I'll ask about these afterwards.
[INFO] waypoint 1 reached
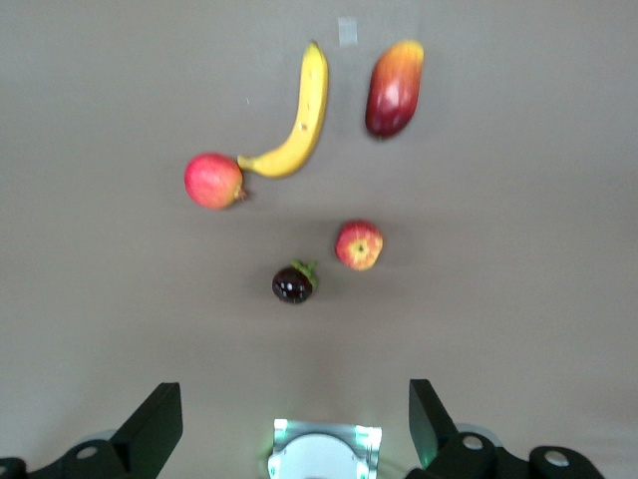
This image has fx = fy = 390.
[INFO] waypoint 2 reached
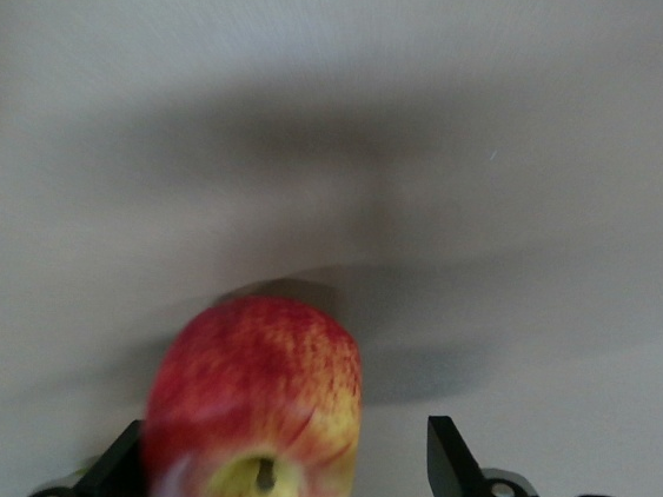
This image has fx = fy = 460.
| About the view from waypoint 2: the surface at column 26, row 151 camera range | 14 cm |
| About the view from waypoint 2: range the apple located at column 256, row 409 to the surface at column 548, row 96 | 13 cm |
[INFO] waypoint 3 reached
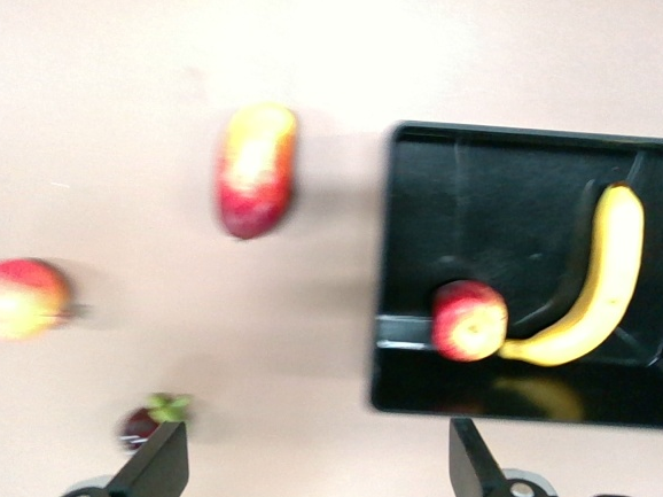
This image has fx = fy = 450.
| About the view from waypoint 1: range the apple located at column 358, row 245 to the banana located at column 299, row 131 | 17 cm |
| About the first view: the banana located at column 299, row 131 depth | 52 cm |
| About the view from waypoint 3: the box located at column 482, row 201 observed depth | 42 cm |
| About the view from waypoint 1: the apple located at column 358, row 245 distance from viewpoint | 53 cm |
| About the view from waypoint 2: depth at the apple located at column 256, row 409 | 12 cm |
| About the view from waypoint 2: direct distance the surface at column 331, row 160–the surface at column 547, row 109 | 7 cm |
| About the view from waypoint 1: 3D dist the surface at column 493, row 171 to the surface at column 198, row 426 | 68 cm |
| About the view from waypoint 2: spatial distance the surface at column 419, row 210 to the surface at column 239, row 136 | 7 cm |
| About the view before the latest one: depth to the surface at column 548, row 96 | 14 cm |
